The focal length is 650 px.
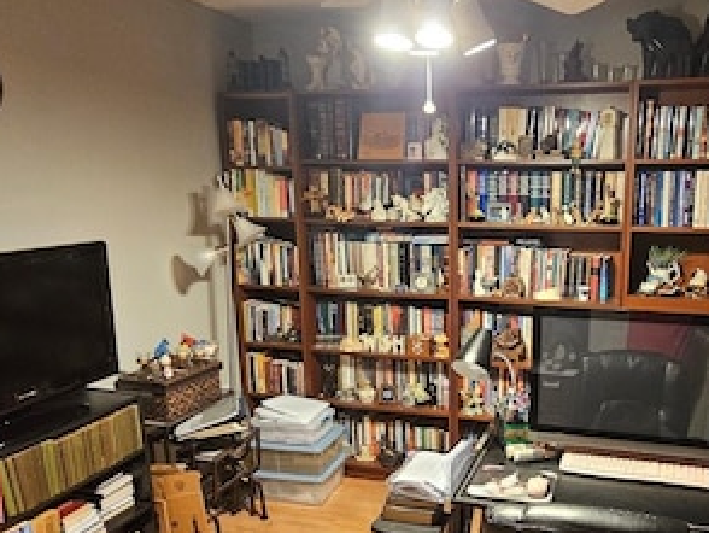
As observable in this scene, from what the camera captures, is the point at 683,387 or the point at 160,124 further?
the point at 160,124

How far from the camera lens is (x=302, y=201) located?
353 centimetres

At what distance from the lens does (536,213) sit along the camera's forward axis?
9.98 ft

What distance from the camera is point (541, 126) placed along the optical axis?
301 centimetres

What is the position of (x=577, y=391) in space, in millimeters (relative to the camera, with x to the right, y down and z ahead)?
(695, 389, 1874)

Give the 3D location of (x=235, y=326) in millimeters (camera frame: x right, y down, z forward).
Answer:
(-616, 361, 3816)

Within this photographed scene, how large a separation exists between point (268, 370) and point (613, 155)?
7.11ft

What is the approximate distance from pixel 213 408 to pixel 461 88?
190 centimetres

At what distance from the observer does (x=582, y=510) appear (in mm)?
1069

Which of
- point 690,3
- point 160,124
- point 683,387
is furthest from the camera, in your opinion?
point 160,124

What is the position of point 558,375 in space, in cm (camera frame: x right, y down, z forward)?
(64, 34, 189)

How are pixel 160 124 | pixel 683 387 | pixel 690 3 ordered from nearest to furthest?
pixel 683 387 → pixel 690 3 → pixel 160 124

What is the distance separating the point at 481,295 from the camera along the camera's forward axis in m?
3.14

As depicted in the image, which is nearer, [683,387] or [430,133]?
[683,387]

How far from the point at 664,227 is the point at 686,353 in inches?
47.0

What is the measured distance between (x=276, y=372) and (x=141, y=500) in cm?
115

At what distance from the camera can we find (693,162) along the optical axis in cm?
267

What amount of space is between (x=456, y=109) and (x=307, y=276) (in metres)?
1.16

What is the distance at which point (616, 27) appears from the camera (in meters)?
3.00

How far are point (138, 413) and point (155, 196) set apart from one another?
3.59 feet

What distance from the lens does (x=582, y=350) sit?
1.86m

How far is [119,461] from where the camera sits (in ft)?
8.43
